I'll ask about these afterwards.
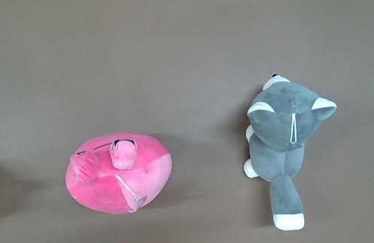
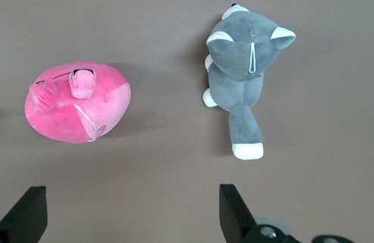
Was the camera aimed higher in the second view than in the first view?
no
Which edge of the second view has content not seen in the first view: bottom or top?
bottom
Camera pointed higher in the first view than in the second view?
yes
